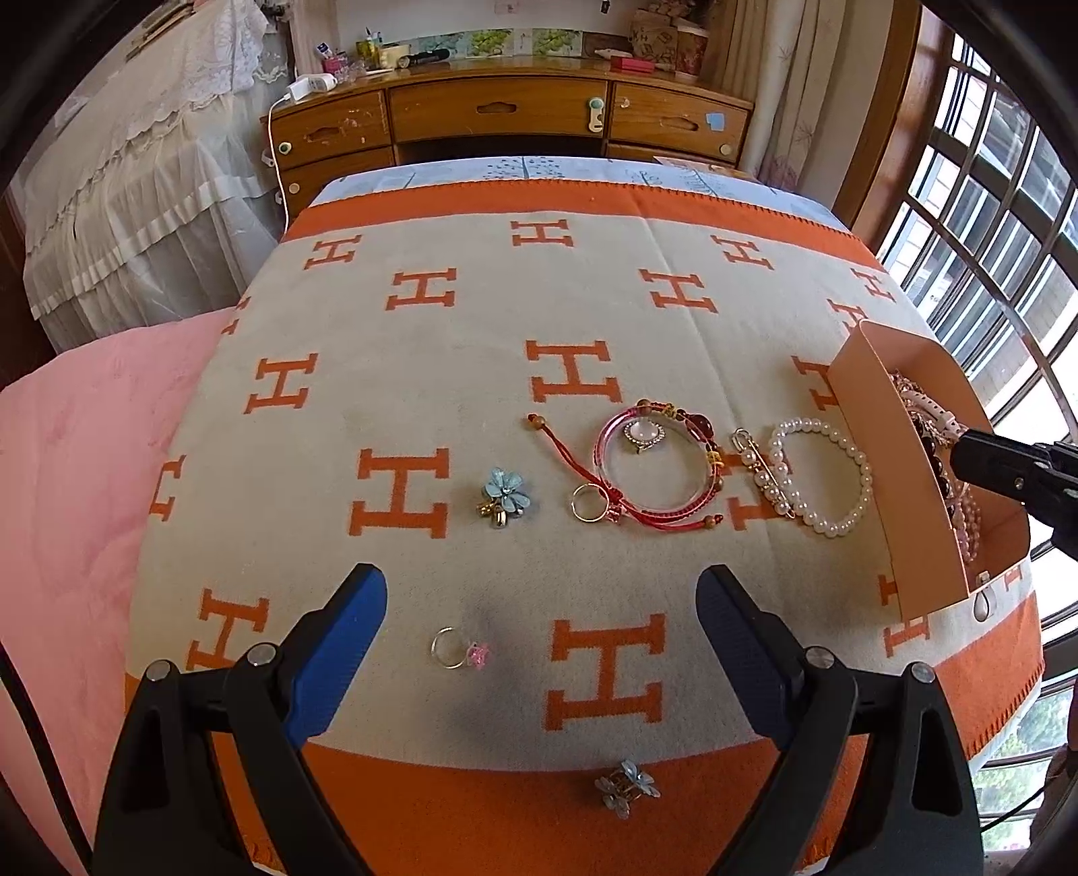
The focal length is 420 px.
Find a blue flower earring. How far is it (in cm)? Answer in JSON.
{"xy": [503, 497], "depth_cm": 16.8}
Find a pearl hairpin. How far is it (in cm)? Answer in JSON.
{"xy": [773, 478], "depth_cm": 18.4}
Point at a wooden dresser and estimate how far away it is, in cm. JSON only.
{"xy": [499, 104], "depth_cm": 66.3}
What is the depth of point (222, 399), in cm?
20.8
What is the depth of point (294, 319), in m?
0.242
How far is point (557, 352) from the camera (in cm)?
22.3
